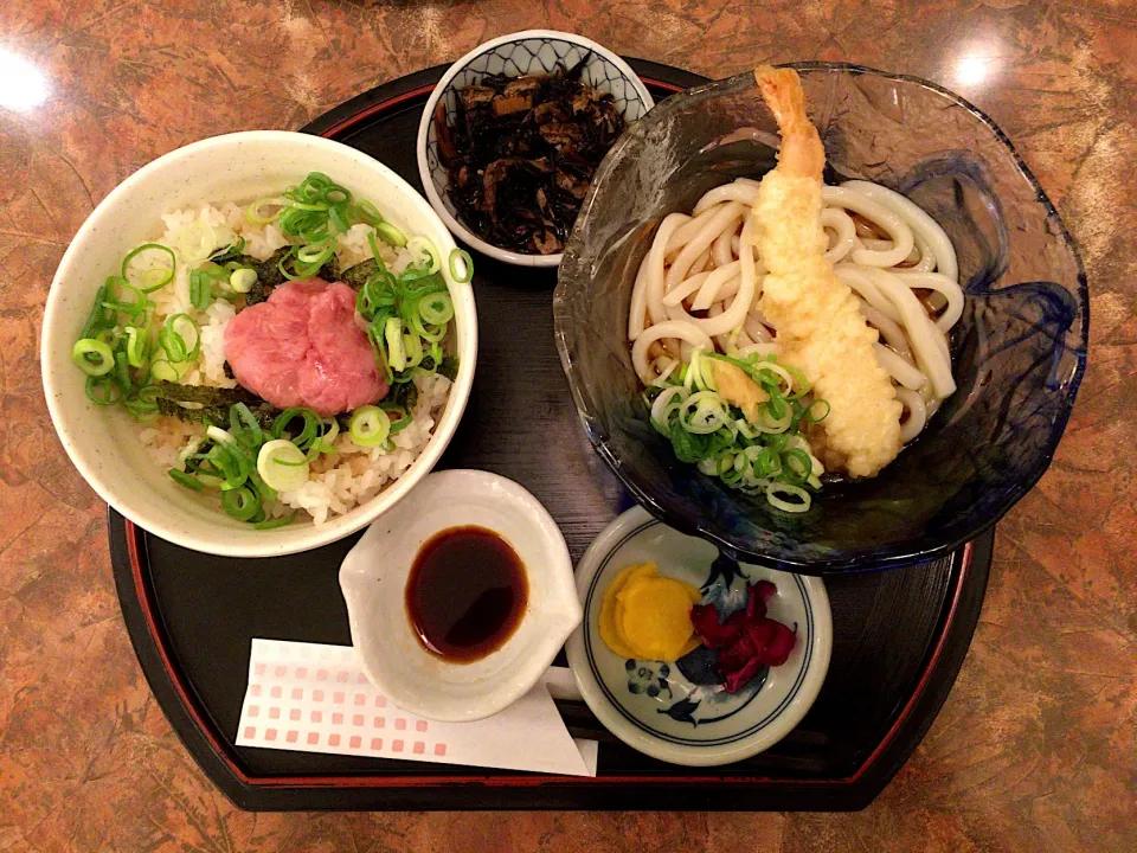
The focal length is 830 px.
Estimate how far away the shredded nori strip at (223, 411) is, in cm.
30.4
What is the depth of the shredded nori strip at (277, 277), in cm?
31.4
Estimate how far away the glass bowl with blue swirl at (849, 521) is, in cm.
29.6
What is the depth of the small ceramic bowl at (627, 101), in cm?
34.1
